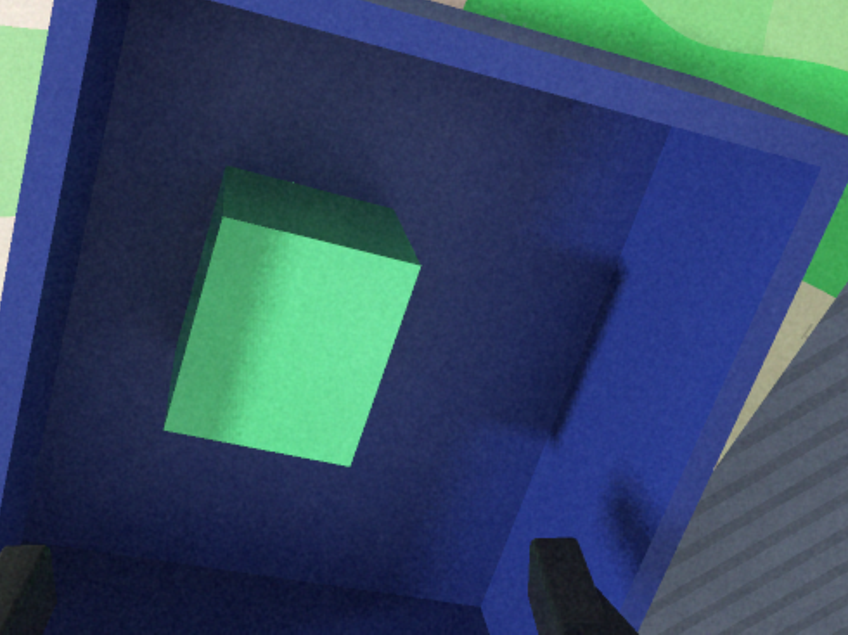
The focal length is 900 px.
Which side would I find the bin located at x=507, y=345 on relative to my fingers, left or right? That's right.
Which side would I find point x=784, y=80 on relative to my fingers, left or right? That's right.
Tell me how to nudge the arm so it's aiming right at the block located at x=289, y=319. 0.004 m left and 0.013 m up, then it's aligned.
